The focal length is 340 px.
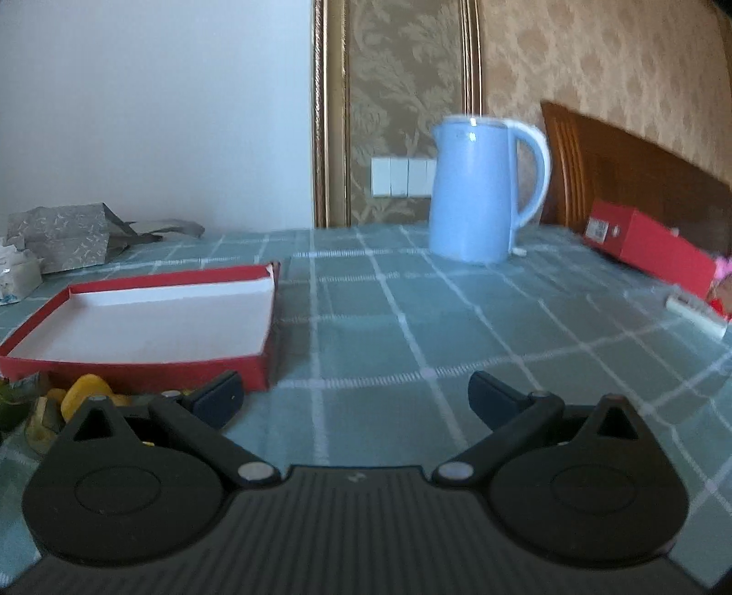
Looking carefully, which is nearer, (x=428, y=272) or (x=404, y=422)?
(x=404, y=422)

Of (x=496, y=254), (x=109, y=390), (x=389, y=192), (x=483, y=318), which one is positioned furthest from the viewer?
(x=389, y=192)

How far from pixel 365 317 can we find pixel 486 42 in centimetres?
86.2

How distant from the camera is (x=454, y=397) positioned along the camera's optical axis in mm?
247

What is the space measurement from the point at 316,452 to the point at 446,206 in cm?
44.5

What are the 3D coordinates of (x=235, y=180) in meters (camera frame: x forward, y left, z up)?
(0.804, 0.307, 0.280)

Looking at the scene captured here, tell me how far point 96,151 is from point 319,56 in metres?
0.658

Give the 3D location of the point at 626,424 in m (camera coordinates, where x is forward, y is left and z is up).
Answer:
(0.060, -0.068, -0.034)

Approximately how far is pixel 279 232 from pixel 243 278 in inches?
12.02

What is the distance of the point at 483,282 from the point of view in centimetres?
45.3

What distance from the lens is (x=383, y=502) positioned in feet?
0.159

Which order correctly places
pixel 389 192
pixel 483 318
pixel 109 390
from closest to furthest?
pixel 109 390 → pixel 483 318 → pixel 389 192

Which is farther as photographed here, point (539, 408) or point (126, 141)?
point (126, 141)

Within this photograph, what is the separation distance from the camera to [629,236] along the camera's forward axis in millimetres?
464

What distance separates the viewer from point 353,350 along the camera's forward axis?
0.310m

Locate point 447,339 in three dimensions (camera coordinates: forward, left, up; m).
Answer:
(0.324, -0.089, -0.048)

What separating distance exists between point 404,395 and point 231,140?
76.9cm

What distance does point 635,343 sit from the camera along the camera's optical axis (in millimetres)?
293

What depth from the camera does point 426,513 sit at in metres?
0.045

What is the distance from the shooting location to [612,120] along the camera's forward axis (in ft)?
2.746

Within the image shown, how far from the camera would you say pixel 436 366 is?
0.284 metres

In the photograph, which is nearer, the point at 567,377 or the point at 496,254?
the point at 567,377

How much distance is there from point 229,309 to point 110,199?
2.345 feet
